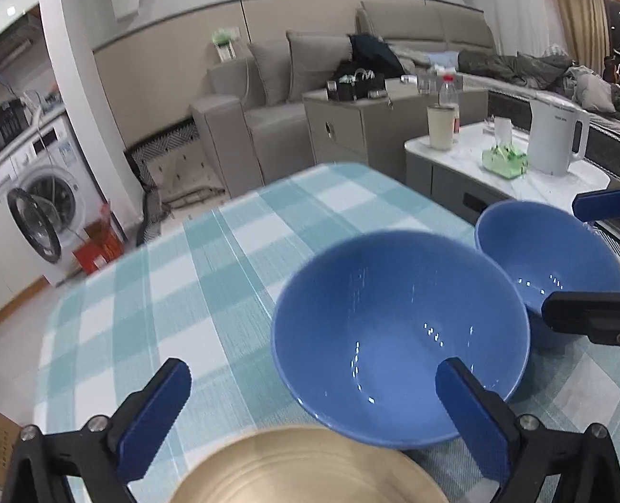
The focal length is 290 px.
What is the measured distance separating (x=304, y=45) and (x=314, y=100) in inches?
25.62

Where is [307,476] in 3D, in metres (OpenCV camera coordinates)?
(-0.002, 0.165, 0.169)

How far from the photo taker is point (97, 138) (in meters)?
1.128

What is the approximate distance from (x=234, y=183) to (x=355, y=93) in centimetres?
78.8

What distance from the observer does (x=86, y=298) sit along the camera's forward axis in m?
0.401

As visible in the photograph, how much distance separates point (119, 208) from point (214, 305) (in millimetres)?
1437

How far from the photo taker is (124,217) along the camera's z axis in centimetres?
141.6

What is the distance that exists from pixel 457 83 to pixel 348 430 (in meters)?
1.234

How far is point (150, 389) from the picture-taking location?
0.077 metres

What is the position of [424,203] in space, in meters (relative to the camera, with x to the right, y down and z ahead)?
(0.175, -0.076, 0.425)

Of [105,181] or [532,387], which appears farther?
[105,181]

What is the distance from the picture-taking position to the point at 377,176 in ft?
1.687

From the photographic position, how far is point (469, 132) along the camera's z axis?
0.905 metres

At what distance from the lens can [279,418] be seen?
0.722ft

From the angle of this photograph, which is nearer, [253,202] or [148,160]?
[253,202]

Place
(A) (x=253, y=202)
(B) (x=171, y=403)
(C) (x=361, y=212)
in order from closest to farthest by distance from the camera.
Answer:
(B) (x=171, y=403)
(C) (x=361, y=212)
(A) (x=253, y=202)

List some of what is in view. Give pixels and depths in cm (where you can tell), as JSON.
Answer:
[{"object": "grey sofa", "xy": [268, 96], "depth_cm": 166.7}, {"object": "side table", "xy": [461, 165], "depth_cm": 69.6}, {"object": "washing machine", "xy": [48, 197]}, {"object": "white kettle", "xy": [553, 133]}]

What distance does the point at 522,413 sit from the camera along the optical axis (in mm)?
171
